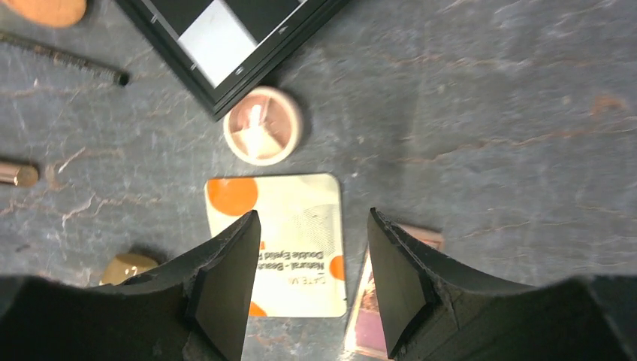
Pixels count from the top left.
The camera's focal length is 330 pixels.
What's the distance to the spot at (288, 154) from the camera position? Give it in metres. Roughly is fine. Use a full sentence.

The z-distance from the camera to the spot at (288, 154) is 0.21 metres.

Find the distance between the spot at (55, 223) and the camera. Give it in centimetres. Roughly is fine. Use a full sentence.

The camera sees the spot at (55, 223) at a depth of 27 centimetres.

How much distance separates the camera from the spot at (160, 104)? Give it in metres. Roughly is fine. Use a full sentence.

The spot at (160, 104) lies at roughly 0.23 metres from the camera.

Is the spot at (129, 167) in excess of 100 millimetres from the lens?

yes

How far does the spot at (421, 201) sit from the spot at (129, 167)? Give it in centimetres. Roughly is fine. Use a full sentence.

Taking depth into account, the spot at (129, 167) and the spot at (421, 201) are 21 centimetres apart.

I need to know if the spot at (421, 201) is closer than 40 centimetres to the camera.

yes

